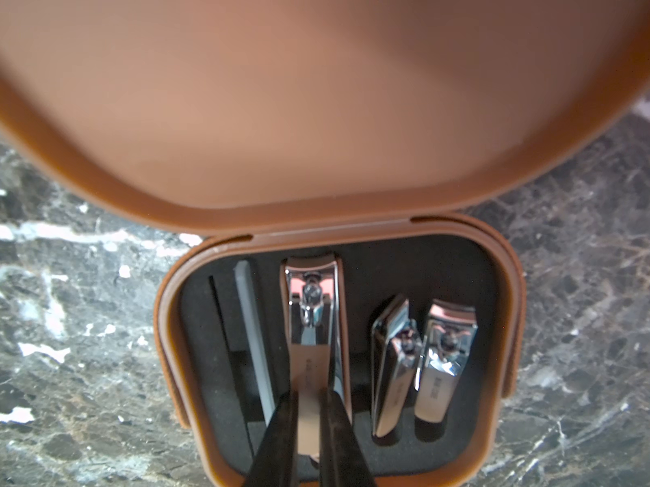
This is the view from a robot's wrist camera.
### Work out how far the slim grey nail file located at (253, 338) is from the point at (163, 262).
4.1 cm

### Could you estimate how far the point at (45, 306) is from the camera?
9.3 cm

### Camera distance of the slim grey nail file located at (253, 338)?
8.4 cm

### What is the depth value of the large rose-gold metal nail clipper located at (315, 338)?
8.3 cm

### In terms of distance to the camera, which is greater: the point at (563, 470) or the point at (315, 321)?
the point at (563, 470)

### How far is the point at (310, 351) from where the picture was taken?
8.4 cm

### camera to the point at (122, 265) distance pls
9.1 cm

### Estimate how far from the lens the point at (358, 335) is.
9.0 cm

